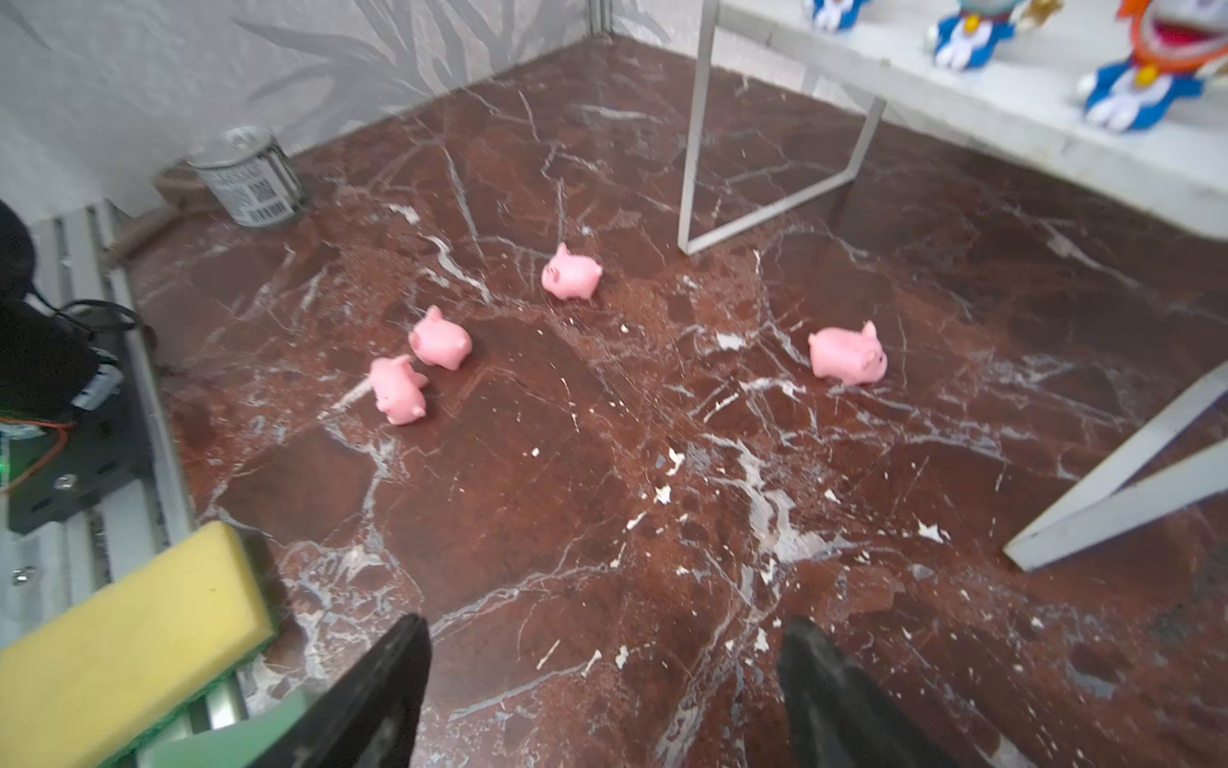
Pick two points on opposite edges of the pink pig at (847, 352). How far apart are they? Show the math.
True size ≈ 3.4 cm
Opposite edges: (844, 330), (852, 385)
Size in the image = √((852 - 844)² + (385 - 330)²) = 56 px
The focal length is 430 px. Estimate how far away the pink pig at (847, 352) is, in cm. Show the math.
Depth = focal length · true size / size in the image = 430 · 3.4 / 56 = 26.1 cm
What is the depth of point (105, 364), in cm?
31.7
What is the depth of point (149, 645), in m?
0.203
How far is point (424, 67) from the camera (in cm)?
62.6
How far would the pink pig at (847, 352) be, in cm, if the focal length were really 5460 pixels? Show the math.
Depth = focal length · true size / size in the image = 5460 · 3.4 / 56 = 331.5 cm
